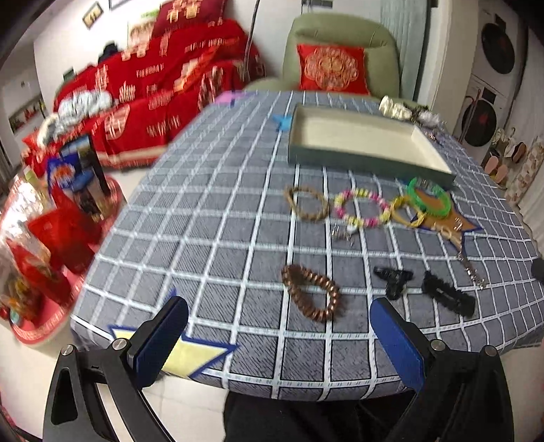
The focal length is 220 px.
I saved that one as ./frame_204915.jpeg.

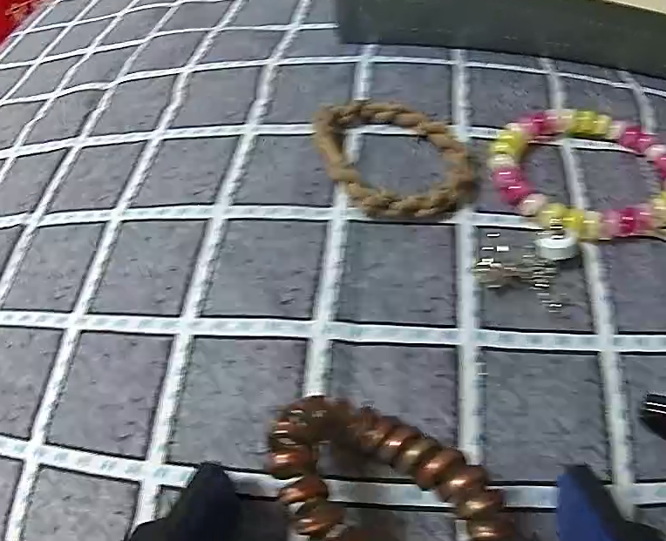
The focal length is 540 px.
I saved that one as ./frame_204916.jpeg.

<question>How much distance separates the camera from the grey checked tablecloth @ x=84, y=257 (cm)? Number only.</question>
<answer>17</answer>
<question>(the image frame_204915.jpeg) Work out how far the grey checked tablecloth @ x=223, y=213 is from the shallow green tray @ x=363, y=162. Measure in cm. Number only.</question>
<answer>21</answer>
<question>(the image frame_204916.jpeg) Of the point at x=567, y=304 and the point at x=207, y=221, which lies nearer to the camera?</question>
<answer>point at x=567, y=304</answer>
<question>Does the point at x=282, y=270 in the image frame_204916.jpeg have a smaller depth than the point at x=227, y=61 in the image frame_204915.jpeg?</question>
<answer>yes</answer>
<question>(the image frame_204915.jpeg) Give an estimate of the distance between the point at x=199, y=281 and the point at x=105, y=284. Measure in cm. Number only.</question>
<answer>12</answer>
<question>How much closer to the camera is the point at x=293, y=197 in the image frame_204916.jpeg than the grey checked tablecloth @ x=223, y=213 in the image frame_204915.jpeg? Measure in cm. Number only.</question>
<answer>8</answer>
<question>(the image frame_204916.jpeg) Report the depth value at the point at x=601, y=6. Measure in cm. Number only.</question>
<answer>19</answer>
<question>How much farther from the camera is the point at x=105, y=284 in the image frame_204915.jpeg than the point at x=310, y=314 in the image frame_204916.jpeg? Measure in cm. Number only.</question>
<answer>4</answer>
